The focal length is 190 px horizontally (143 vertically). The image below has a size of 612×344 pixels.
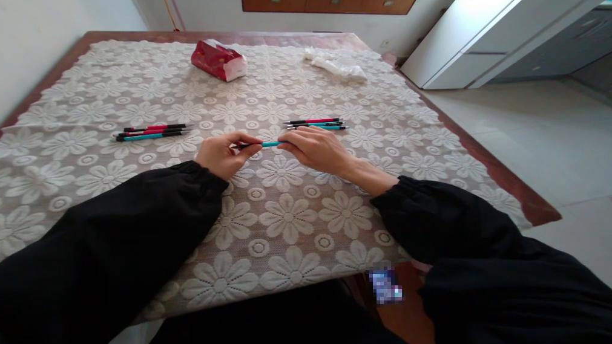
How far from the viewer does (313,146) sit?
0.946 feet

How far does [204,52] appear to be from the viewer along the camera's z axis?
394 millimetres

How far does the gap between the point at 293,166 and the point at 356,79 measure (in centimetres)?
42.2

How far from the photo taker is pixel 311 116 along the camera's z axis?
0.422 m

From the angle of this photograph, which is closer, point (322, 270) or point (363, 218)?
point (322, 270)

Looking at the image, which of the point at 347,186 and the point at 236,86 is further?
the point at 236,86

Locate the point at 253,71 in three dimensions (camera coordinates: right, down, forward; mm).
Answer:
(-148, -379, 476)

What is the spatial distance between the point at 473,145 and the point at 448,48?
173.2 centimetres

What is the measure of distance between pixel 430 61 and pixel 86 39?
227.1cm

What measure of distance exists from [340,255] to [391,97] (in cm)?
51.3

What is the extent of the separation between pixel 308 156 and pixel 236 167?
11.5 centimetres

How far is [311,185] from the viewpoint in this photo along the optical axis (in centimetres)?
34.2

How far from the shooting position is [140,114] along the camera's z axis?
0.345 m

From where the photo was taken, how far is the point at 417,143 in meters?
0.439

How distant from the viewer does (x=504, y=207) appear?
396 millimetres

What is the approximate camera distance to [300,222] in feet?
1.017

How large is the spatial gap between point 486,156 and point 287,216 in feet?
1.547

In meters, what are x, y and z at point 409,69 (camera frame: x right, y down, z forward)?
(1.058, -1.390, 1.890)

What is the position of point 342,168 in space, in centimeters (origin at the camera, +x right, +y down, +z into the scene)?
(5.7, -0.8, 31.0)

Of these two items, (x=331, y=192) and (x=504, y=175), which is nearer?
(x=331, y=192)

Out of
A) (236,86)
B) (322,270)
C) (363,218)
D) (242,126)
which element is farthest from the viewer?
(236,86)

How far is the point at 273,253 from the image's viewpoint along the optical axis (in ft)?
0.936

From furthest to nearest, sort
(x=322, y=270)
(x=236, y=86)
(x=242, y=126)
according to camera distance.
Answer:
1. (x=236, y=86)
2. (x=242, y=126)
3. (x=322, y=270)
